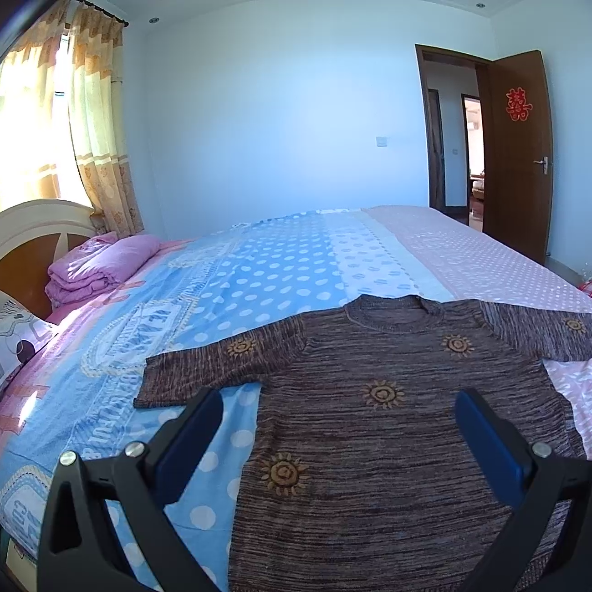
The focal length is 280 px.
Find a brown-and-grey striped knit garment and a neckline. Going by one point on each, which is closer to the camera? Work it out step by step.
Brown-and-grey striped knit garment: pixel (365, 490), depth ≈ 23.6 cm
Neckline: pixel (360, 309), depth ≈ 53.0 cm
Comparison: 23.6 < 53.0
Closer: brown-and-grey striped knit garment
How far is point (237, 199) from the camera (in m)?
2.186
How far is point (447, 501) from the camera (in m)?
0.212
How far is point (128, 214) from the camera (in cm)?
146.2
